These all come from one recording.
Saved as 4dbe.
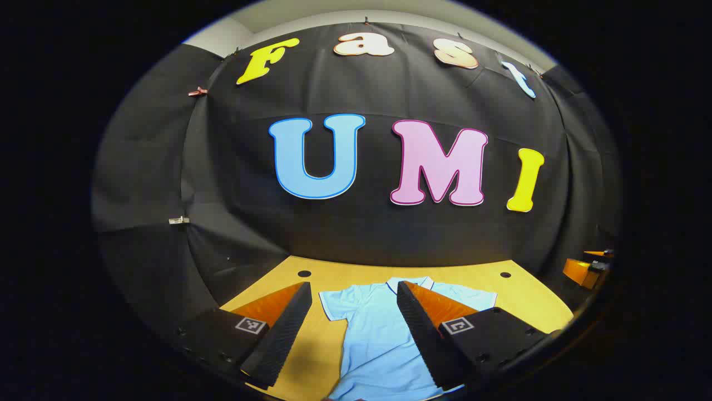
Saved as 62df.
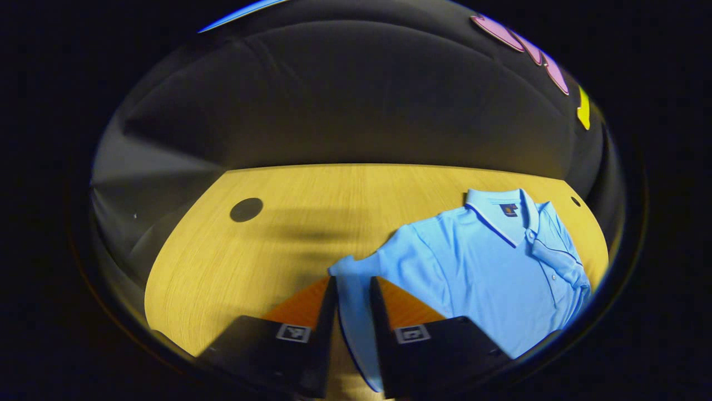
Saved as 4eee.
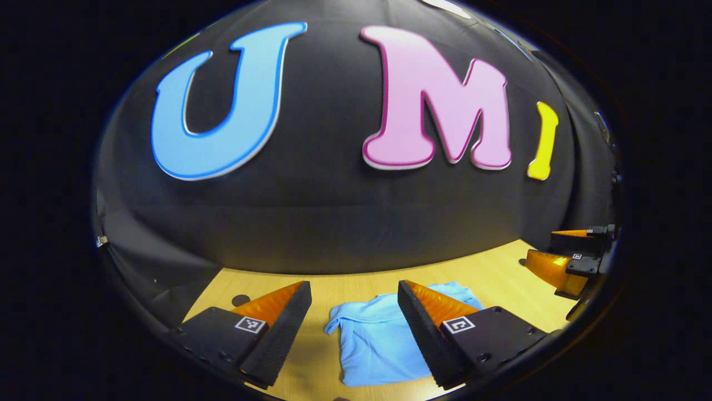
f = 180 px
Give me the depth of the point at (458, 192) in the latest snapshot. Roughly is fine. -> Measured from the camera, the point at (458, 192) in the latest snapshot is 295 millimeters away.
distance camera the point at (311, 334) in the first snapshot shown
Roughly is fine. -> Looking through the camera, the point at (311, 334) in the first snapshot shown is about 312 millimeters away.
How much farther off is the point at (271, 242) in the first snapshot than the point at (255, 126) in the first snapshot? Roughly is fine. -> Depth-wise, the point at (271, 242) in the first snapshot exceeds the point at (255, 126) in the first snapshot by 163 millimeters.
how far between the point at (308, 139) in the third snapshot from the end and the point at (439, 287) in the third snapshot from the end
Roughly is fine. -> The actual distance between the point at (308, 139) in the third snapshot from the end and the point at (439, 287) in the third snapshot from the end is close to 712 millimeters.
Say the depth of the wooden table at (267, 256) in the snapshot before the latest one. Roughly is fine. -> The wooden table at (267, 256) in the snapshot before the latest one sits 168 millimeters from the camera.
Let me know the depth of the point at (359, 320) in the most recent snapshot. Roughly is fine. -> The point at (359, 320) in the most recent snapshot sits 295 millimeters from the camera.
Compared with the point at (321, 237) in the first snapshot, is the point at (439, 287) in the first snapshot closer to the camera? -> Yes.
